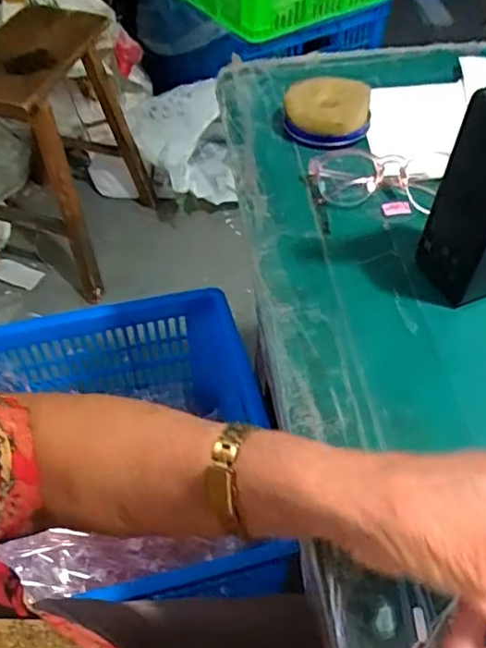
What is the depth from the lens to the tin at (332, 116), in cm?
51.9
